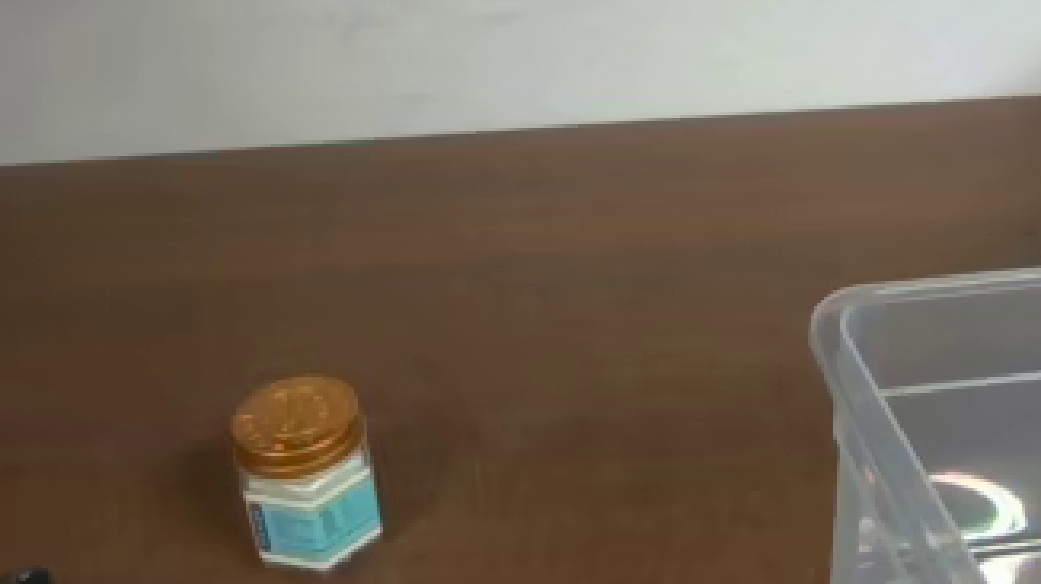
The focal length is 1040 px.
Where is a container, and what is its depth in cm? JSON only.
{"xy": [298, 426], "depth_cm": 30.8}
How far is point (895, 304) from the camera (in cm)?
26.9
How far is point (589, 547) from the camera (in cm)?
33.0
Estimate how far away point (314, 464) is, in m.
0.304
